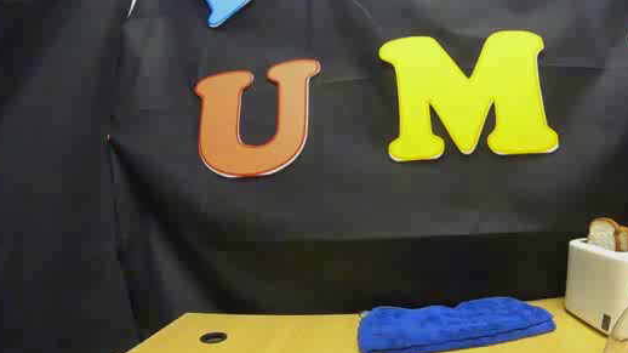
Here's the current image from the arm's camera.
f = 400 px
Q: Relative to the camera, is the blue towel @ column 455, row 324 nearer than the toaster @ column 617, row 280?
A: Nope.
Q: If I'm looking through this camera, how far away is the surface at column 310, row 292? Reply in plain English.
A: The distance between the camera and the surface at column 310, row 292 comes out to 76.1 cm.
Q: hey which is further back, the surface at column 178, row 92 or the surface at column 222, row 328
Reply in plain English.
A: Of the surface at column 178, row 92 and the surface at column 222, row 328, the camera is farther from the surface at column 178, row 92.
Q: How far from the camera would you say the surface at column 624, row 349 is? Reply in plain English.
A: The photo places the surface at column 624, row 349 at a depth of 19.4 cm.
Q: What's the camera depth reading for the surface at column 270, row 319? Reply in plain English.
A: From where the picture was taken, the surface at column 270, row 319 is about 74.3 cm away.
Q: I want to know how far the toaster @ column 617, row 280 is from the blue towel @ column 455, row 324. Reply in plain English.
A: The 3D distance between the toaster @ column 617, row 280 and the blue towel @ column 455, row 324 comes to 27.5 cm.
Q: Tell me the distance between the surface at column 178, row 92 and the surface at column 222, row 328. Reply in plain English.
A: As the crow flies, the surface at column 178, row 92 to the surface at column 222, row 328 is 64.0 cm.
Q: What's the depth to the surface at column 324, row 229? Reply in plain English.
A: The surface at column 324, row 229 has a depth from the camera of 74.8 cm.
